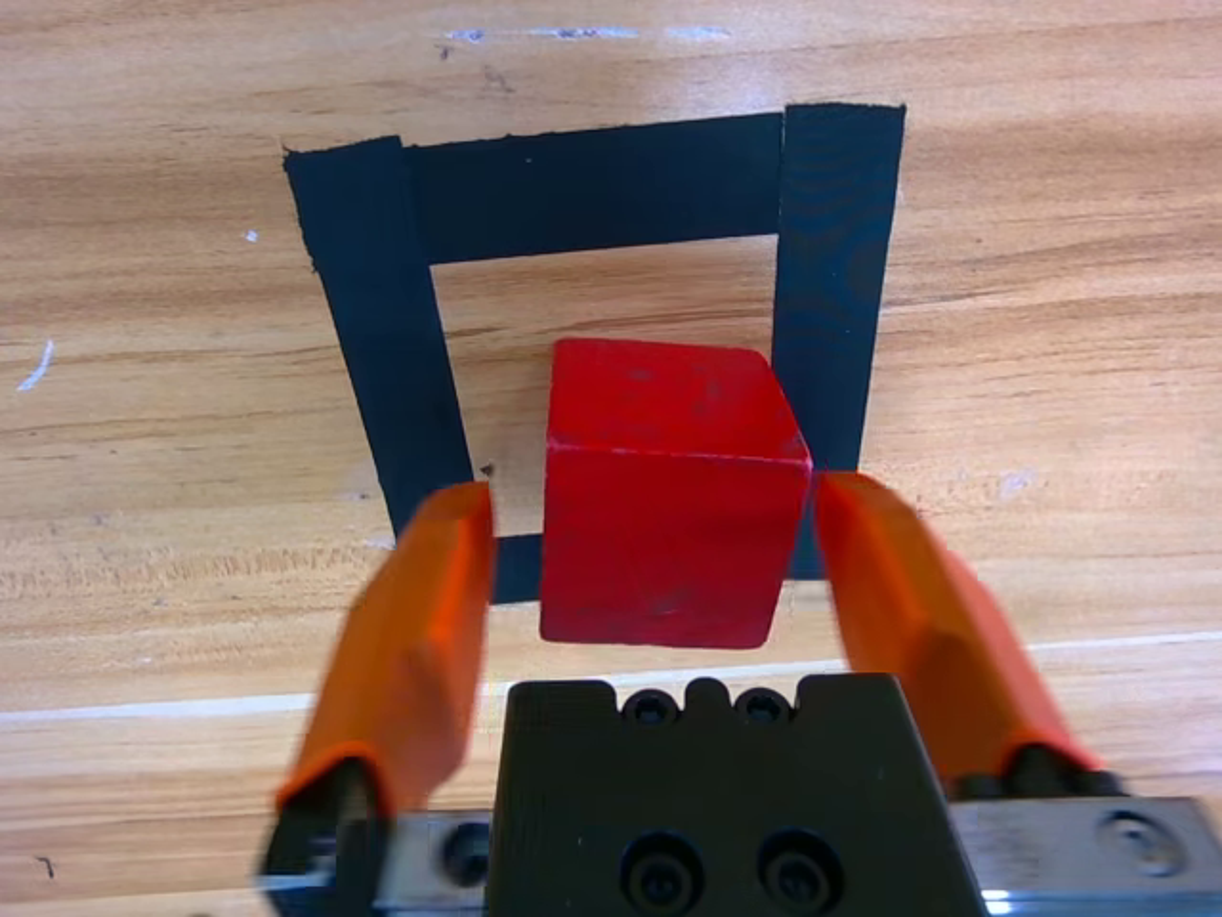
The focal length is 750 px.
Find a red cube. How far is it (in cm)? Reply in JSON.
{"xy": [676, 486], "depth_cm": 10.9}
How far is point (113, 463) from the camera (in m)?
0.155
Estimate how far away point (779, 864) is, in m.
0.064
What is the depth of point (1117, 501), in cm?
16.7
